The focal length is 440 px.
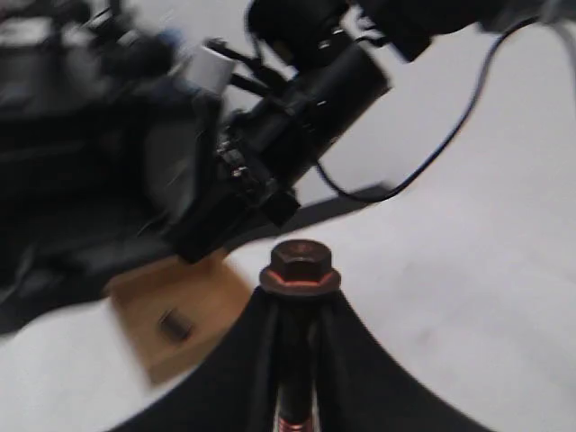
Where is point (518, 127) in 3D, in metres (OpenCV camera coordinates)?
(0.347, -0.105, 0.676)

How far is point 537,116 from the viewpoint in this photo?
65.1 centimetres

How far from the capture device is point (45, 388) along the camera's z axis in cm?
54.5

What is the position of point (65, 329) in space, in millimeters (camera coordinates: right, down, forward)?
(-319, 190, 641)

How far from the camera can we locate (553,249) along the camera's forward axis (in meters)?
0.689

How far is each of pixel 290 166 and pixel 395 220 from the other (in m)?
0.649

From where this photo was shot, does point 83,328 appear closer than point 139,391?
No

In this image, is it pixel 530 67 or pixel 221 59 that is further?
pixel 530 67

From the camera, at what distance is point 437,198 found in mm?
827

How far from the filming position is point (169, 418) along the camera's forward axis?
6.2cm

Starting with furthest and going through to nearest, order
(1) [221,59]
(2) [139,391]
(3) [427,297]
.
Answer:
(3) [427,297], (2) [139,391], (1) [221,59]

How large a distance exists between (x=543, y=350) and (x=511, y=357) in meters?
0.061

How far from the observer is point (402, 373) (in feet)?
0.255

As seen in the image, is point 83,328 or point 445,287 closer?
point 83,328

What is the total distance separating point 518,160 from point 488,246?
0.165 meters

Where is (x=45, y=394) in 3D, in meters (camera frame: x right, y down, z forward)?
(-0.292, 0.238, 0.539)

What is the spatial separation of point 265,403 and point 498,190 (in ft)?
2.457

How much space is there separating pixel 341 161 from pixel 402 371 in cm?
91.9

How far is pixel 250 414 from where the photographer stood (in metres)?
0.064

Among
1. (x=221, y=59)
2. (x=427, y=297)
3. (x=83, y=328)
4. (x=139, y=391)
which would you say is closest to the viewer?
(x=221, y=59)

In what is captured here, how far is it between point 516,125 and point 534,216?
0.146 meters

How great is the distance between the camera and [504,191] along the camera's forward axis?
72.5 cm

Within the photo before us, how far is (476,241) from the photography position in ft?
2.597
